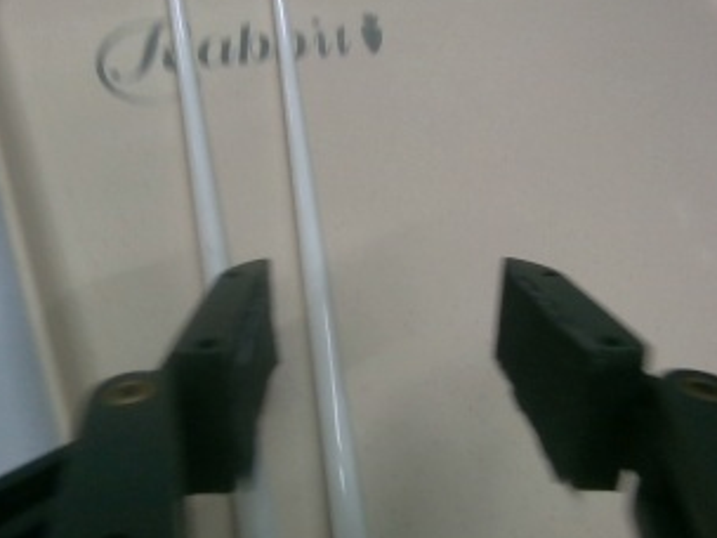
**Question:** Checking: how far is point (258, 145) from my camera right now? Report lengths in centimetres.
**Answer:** 14.9 cm.

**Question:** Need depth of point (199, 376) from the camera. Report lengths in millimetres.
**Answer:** 68 mm.

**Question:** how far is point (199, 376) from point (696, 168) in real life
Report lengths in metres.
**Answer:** 0.230 m.

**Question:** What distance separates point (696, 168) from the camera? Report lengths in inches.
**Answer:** 8.6 in.

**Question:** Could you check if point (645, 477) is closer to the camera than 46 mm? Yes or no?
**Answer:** No.

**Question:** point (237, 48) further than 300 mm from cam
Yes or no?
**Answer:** No.

